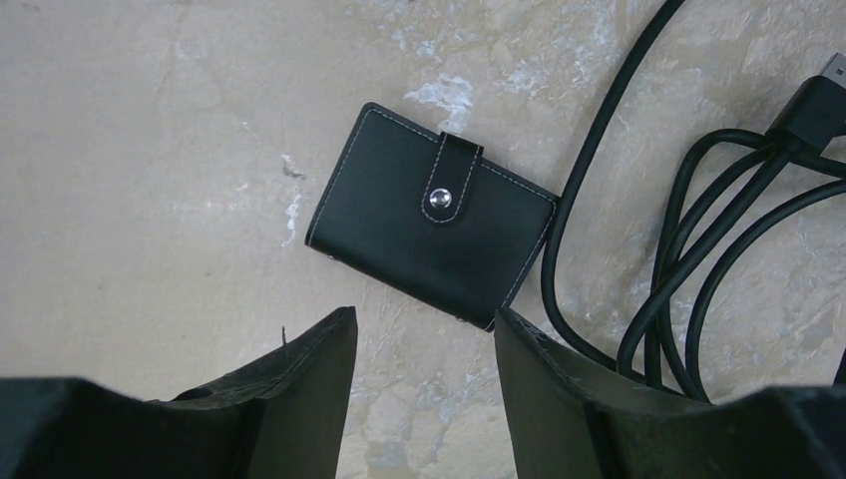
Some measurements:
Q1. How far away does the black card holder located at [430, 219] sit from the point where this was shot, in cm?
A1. The depth is 20.0 cm.

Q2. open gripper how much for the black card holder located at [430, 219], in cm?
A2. Looks like 10.3 cm.

